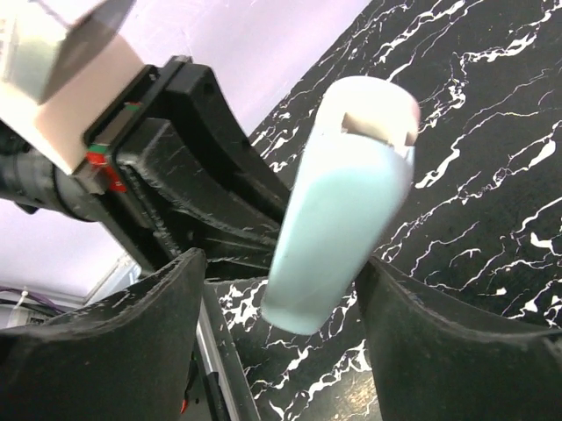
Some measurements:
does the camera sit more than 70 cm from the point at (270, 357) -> no
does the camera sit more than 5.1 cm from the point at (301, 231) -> yes
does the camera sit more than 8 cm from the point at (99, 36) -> yes
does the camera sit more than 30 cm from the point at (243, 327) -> yes
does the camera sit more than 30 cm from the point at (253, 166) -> no
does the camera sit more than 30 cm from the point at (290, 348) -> yes
